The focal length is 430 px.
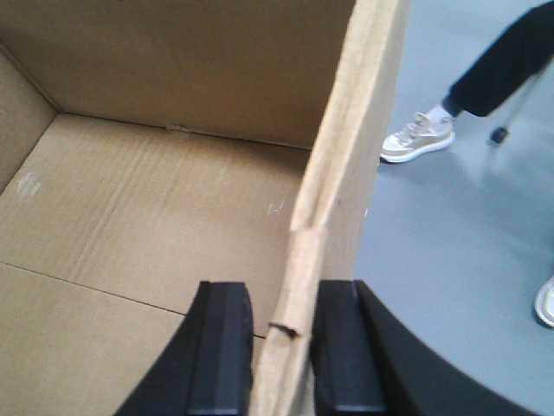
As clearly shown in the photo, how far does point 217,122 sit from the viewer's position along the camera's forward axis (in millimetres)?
338

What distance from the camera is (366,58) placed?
0.124 meters

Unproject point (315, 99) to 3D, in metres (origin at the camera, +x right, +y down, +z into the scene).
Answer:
(0.027, -0.066, 0.295)

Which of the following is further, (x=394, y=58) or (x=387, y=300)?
(x=387, y=300)

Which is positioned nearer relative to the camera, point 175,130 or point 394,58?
point 394,58

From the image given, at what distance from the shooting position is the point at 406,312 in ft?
3.368

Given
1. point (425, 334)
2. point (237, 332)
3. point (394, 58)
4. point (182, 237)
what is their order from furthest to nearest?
1. point (425, 334)
2. point (182, 237)
3. point (394, 58)
4. point (237, 332)

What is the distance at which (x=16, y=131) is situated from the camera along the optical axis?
366 millimetres

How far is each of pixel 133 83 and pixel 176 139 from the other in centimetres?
5.9

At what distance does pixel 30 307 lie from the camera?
31.3 cm

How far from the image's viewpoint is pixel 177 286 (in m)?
0.306

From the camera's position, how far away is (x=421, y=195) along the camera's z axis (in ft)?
3.429

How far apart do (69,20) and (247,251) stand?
202mm

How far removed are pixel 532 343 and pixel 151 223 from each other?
1.041m

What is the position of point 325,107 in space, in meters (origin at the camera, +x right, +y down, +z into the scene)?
(0.035, -0.062, 0.303)

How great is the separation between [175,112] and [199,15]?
105 mm

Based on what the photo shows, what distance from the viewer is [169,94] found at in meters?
0.328

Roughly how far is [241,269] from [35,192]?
19.9 centimetres

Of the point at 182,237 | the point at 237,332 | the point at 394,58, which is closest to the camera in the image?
the point at 237,332

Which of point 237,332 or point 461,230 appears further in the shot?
point 461,230

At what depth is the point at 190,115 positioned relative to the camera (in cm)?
34.0

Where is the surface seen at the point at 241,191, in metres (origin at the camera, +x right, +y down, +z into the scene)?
(-0.028, -0.001, 0.339)

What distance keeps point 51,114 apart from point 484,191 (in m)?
0.972
